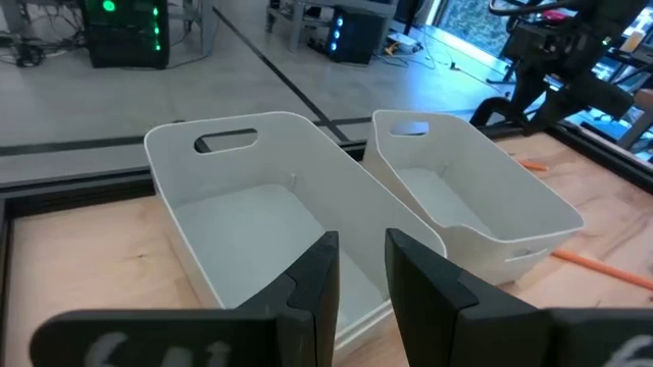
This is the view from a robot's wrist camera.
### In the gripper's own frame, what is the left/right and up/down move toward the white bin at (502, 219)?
right: 18 cm and down: 11 cm

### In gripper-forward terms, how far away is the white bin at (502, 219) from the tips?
24 cm

